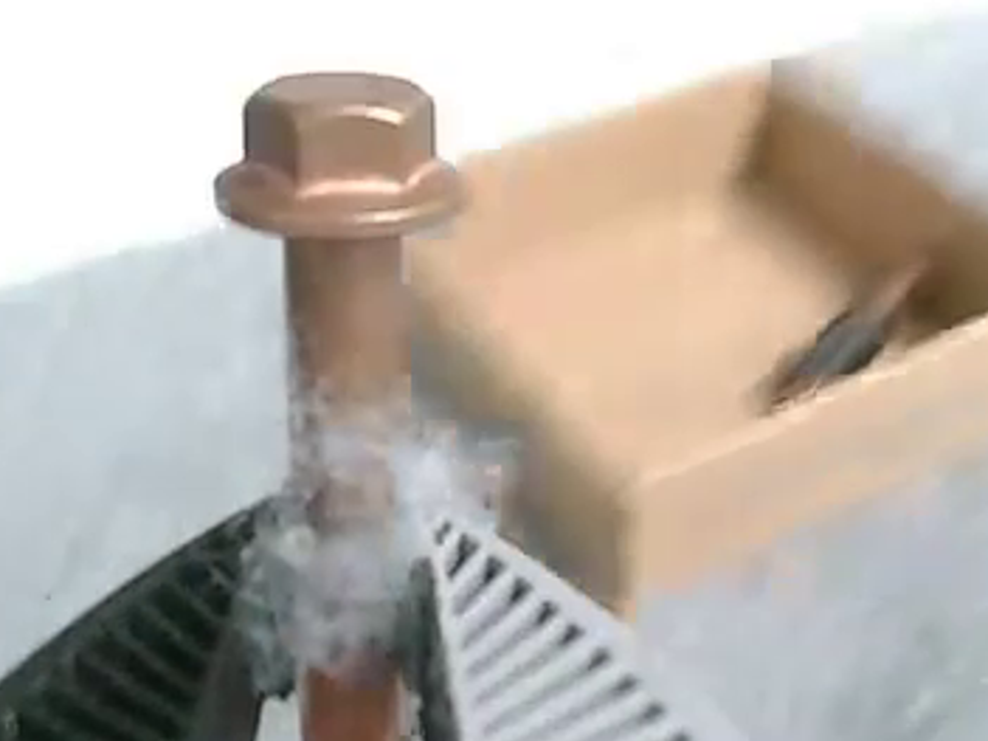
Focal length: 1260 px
Question: The box — how wide is it in reality? No need to be exact.
Answer: roughly 7 in

Question: depth of the box
No need to be exact.
Answer: roughly 18 in

Question: The copper bolt at pixel (339, 176) — depth? No need to be exact.
Answer: roughly 4 in

